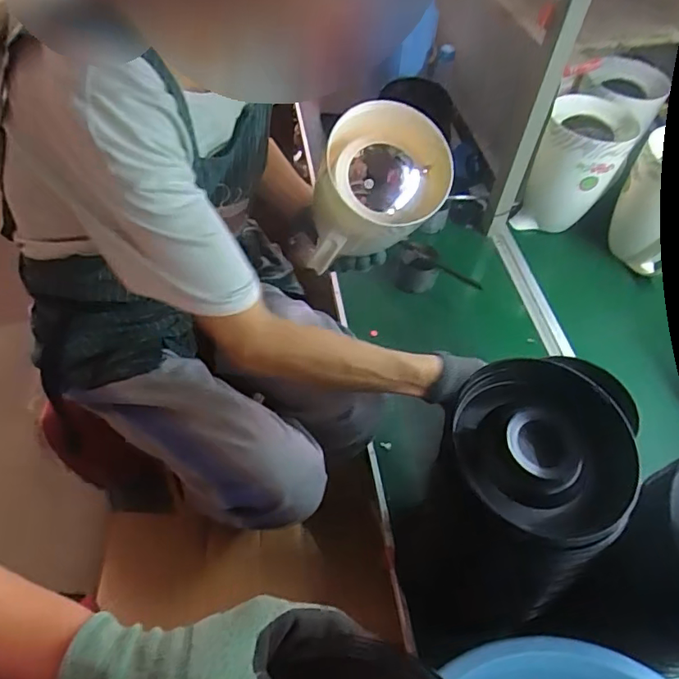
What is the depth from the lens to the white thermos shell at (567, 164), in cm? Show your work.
Edges: (602, 98), (550, 233)
Real span across the view ≈ 27.4 cm
Span in pixels = √((602 - 550)² + (233 - 98)²) = 145 px
Focal length ≈ 540 px
Depth = focal length · real span / span in pixels = 540 · 27.4 / 145 = 102.0 cm
